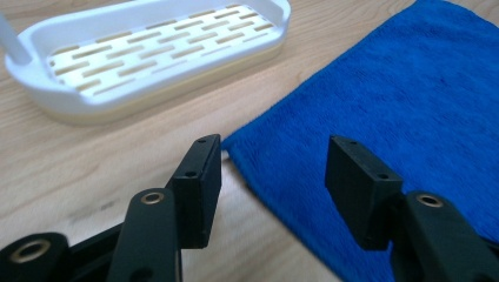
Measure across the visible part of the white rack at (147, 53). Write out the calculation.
True span: about 15.3 cm
Edges: (19, 82), (288, 26)
Span in the image = sqrt((288 - 19)^2 + (82 - 26)^2) = 275 px
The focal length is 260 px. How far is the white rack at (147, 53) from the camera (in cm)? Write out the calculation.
Depth = focal length * true span / span in the image = 260 * 15.3 / 275 = 14.5 cm
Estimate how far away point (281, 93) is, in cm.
16.7
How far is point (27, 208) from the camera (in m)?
0.108
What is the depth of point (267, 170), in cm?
12.7
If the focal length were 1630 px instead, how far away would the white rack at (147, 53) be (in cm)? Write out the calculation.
Depth = focal length * true span / span in the image = 1630 * 15.3 / 275 = 90.7 cm
